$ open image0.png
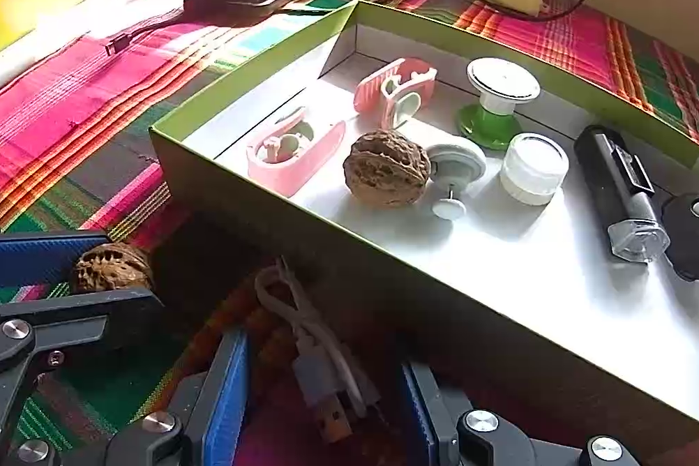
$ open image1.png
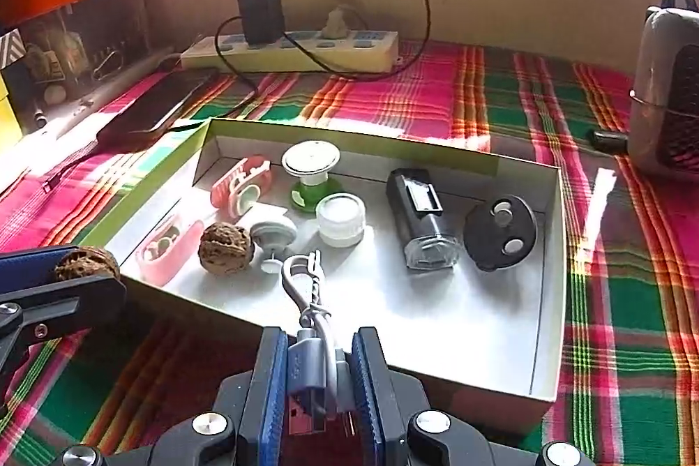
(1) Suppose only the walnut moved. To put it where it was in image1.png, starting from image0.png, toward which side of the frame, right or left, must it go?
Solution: Left
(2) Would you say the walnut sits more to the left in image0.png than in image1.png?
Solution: No
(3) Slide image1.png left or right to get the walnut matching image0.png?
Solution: Right
